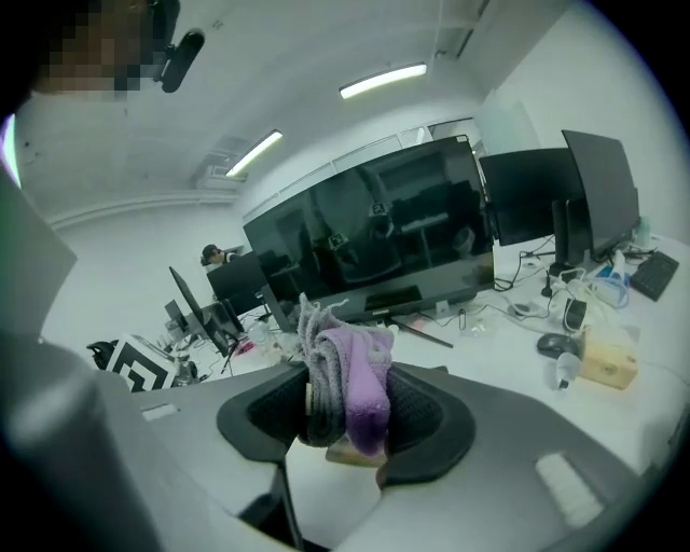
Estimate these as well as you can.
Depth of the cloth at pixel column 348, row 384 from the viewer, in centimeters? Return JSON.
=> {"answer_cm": 7.9}
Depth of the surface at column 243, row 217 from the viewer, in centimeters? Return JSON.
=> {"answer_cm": 333.0}
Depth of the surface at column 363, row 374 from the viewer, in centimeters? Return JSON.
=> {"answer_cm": 8.2}
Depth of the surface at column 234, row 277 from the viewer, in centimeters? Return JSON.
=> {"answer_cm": 99.7}
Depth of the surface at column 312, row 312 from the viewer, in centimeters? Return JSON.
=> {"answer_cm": 10.5}
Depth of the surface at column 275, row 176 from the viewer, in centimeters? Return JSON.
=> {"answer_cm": 283.6}
